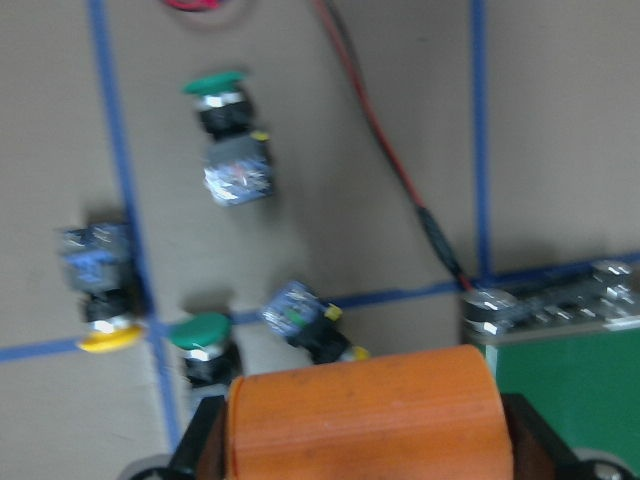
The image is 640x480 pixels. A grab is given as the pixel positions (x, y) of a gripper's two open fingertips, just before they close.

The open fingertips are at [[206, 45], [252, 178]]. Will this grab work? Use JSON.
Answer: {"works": false, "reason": "finger_hits_object"}

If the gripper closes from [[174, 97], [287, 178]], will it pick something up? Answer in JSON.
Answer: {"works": true}

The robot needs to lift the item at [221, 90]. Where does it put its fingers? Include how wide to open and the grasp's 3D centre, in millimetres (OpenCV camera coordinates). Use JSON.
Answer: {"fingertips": [[188, 151], [281, 131]], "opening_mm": 61, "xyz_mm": [-56, -65, 299]}

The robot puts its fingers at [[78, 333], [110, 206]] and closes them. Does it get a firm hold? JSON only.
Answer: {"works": true}

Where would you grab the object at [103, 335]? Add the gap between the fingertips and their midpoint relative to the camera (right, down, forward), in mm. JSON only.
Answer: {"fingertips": [[60, 284], [161, 270]], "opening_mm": 65, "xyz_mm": [-139, 23, 306]}

